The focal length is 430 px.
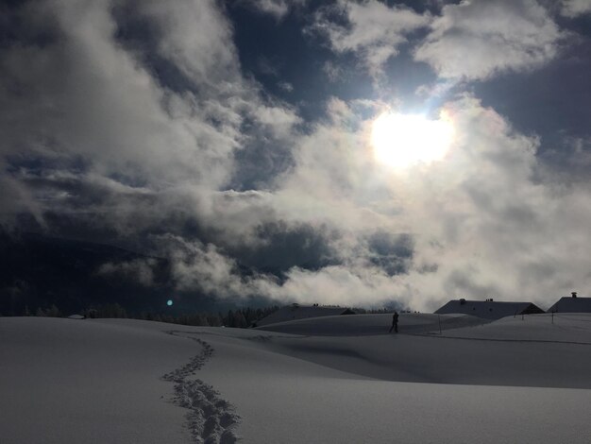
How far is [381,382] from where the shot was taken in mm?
14680

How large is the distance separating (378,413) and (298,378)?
6.86m

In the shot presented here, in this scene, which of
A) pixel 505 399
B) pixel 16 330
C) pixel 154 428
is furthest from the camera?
pixel 16 330

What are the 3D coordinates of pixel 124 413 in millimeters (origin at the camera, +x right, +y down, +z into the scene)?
(-3066, 3420, 7695)

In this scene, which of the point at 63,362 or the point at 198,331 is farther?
the point at 198,331

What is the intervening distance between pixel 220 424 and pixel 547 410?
6.38m

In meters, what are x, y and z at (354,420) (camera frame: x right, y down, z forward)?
(1.03, 3.48, 7.54)

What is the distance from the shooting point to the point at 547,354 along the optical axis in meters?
25.8

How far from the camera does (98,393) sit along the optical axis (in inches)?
378

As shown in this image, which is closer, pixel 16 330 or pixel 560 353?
pixel 16 330

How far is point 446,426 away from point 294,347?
79.3 feet

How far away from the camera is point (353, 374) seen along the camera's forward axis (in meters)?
20.3

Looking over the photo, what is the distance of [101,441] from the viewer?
6.14 metres

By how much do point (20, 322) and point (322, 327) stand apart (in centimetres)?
4317

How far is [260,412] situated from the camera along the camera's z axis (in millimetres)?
7957

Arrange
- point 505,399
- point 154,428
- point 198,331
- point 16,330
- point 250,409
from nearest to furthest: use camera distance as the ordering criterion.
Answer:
point 154,428 → point 250,409 → point 505,399 → point 16,330 → point 198,331

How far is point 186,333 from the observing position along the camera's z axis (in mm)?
32844

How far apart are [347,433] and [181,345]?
17.4 metres

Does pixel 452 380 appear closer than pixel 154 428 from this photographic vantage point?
No

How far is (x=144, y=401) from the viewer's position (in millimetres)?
8758

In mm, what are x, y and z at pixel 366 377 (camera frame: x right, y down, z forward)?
(3325, 7244, 20062)

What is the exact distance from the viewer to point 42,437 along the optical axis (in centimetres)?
625

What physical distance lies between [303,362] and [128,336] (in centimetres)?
939
